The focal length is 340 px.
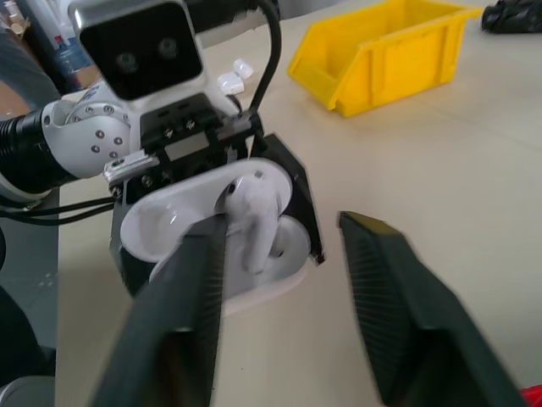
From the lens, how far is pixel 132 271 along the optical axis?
123 mm

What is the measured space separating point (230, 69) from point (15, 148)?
1.265ft

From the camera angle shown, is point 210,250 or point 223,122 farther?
point 223,122

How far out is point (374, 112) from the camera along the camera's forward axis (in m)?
0.371

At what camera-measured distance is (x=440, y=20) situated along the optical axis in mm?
327

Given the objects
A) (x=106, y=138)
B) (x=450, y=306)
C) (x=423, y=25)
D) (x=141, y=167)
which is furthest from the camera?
(x=423, y=25)

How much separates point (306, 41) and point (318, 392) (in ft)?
1.255

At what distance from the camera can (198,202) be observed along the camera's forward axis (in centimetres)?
12.2

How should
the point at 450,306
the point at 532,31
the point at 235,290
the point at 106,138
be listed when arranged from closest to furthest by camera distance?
the point at 450,306
the point at 235,290
the point at 106,138
the point at 532,31

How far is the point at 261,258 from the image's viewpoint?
0.339 ft

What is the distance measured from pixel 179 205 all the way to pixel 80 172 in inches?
6.31

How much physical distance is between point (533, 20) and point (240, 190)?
562 mm

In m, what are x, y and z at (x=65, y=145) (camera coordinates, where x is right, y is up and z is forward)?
(-0.139, 0.039, 0.229)

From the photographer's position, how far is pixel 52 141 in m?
0.229

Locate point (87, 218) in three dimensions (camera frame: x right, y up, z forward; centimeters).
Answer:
(-17.0, -1.6, 31.5)

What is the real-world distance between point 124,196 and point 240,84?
1.194 feet

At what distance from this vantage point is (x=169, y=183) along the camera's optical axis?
147mm

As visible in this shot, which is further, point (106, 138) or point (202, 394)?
point (106, 138)

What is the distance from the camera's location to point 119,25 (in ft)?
0.374

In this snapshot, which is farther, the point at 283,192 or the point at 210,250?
the point at 283,192

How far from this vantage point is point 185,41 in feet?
0.418

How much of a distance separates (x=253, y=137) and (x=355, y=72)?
22.9 cm

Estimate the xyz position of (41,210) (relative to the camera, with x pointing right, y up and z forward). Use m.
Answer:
(-0.193, -0.008, 0.285)
